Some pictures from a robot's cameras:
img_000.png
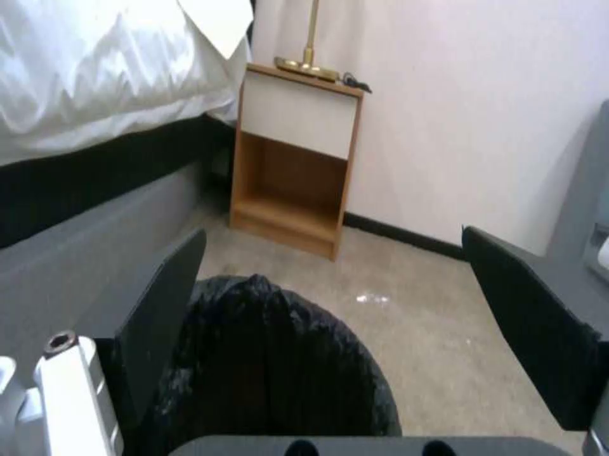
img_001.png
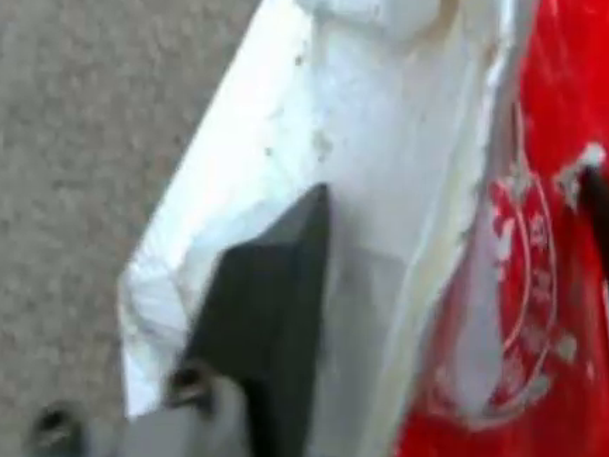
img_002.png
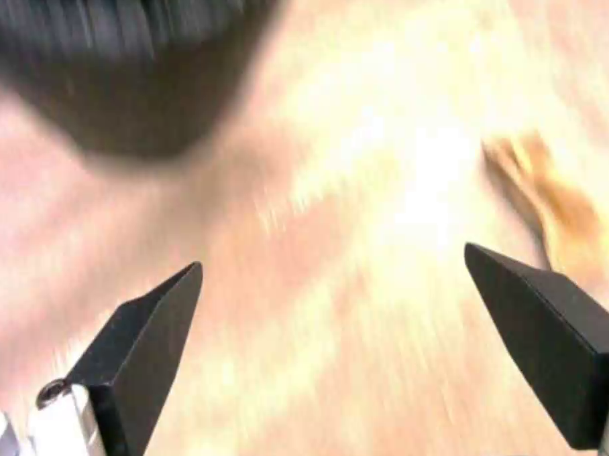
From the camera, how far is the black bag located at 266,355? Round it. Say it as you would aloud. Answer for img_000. thirty-five centimetres
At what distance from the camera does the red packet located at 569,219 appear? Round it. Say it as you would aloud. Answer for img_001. twelve centimetres
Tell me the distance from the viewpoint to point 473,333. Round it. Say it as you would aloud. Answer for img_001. eleven centimetres
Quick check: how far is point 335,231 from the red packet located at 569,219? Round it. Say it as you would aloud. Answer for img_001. four centimetres
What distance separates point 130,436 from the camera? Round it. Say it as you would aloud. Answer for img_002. eight centimetres
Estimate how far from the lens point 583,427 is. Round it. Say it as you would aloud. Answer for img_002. eight centimetres
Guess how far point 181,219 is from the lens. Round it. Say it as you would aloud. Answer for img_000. one hundred four centimetres
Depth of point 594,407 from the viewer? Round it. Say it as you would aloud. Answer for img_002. seven centimetres
